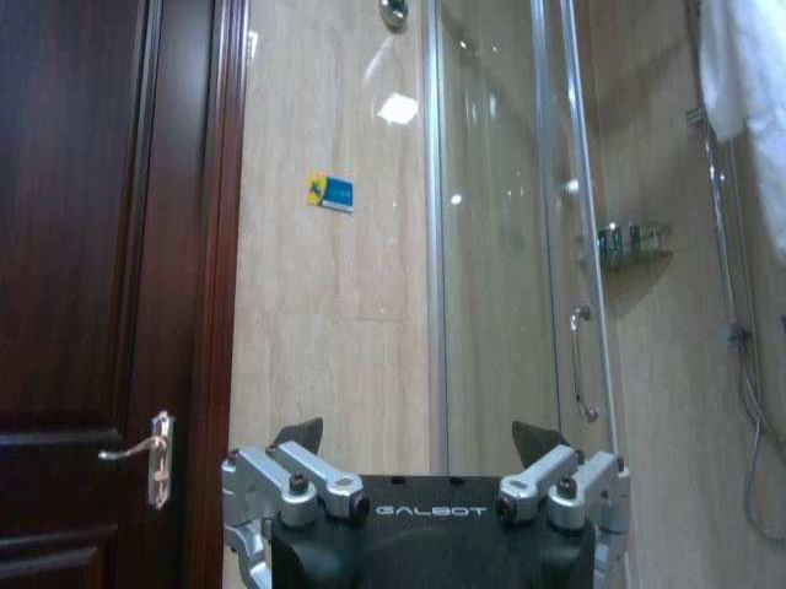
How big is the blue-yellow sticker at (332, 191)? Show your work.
True size ~ 11.6 cm
Opposite edges: (308, 187), (353, 196)
Size in the image = sqrt((353 - 308)**2 + (196 - 187)**2) = 46 px
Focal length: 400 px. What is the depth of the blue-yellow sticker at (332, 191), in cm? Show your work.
Distance from the camera = focal length * true size / size in the image = 400 * 11.6 / 46 = 100.9 cm
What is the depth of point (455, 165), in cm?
116.2
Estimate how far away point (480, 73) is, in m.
1.121
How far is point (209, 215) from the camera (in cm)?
86.7
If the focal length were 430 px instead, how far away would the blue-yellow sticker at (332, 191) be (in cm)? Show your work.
Distance from the camera = focal length * true size / size in the image = 430 * 11.6 / 46 = 108.4 cm
